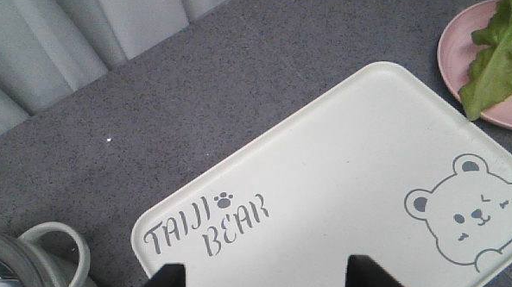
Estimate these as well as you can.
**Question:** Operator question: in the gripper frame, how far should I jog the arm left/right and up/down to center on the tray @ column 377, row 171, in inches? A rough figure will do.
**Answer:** Right: 5in, then down: 4in.

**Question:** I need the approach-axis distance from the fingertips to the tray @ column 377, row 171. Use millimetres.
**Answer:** Approximately 336mm.

